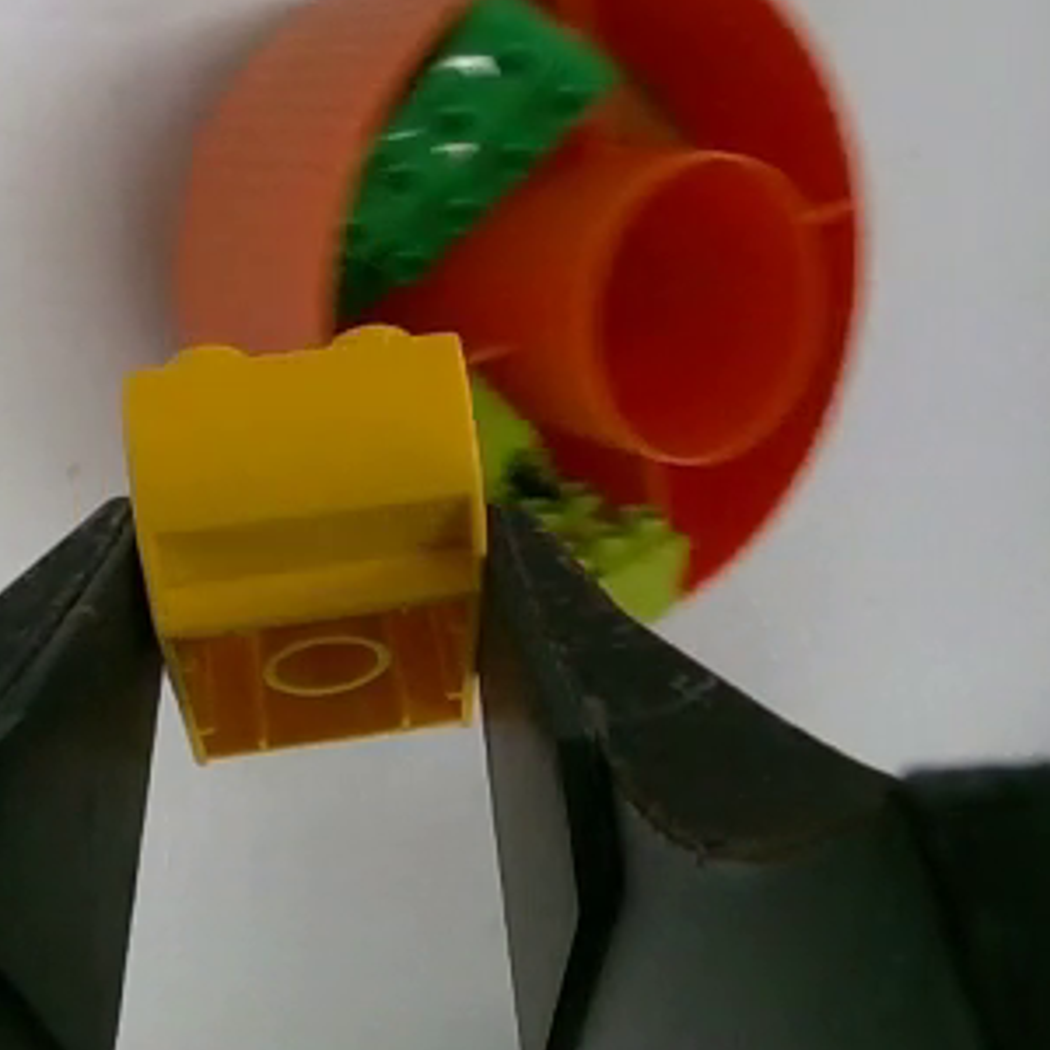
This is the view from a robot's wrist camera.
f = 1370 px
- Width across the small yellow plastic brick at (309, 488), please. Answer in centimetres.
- 3.1 centimetres
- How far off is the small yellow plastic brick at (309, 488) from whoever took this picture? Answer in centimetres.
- 12.2 centimetres
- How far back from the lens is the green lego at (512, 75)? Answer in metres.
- 0.256 metres
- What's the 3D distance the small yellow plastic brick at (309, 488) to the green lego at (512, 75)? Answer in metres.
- 0.153 metres
